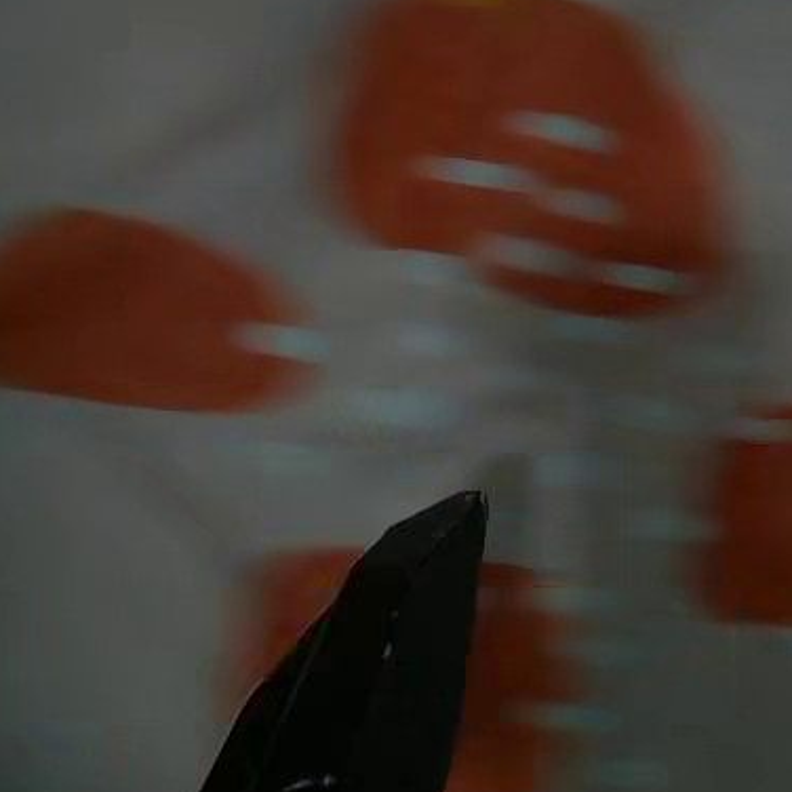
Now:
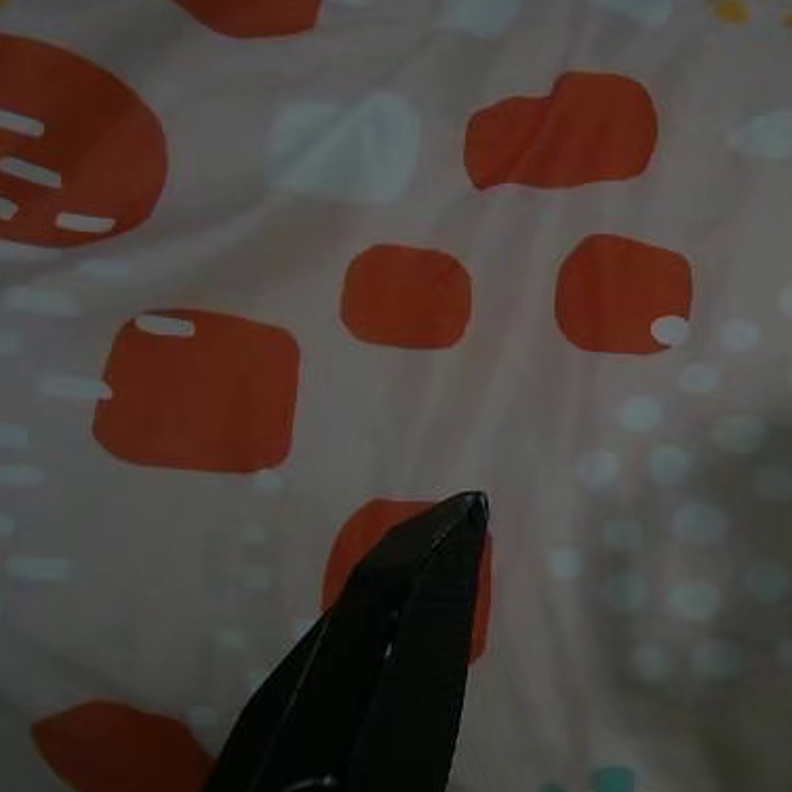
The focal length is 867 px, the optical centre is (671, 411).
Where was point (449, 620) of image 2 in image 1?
on the gripper
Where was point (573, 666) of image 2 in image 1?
out of view
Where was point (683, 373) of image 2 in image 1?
out of view
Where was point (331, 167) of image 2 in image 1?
out of view
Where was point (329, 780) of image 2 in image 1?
on the gripper
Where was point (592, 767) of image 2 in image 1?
out of view
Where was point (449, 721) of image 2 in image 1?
on the gripper
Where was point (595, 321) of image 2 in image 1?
out of view
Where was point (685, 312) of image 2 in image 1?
out of view
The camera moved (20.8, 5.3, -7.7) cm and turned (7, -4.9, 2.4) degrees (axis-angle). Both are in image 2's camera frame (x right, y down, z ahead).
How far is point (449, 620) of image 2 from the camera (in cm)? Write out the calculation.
In image 1: it moves with the camera, so can't triangulate
Estimated depth ≈ 9.6 cm
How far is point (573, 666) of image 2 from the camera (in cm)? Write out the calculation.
In image 1: out of view, so can't triangulate
Estimated depth ≈ 28.3 cm
